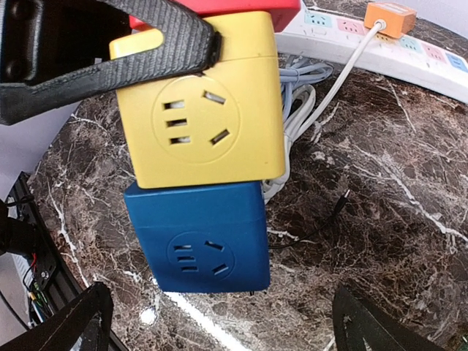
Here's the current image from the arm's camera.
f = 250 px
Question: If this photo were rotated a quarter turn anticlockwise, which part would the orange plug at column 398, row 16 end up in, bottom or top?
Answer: top

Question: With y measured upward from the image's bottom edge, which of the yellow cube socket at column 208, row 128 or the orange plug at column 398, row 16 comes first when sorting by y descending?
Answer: the orange plug

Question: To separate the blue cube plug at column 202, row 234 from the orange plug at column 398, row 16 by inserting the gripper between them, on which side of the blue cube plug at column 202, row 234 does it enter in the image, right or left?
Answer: right

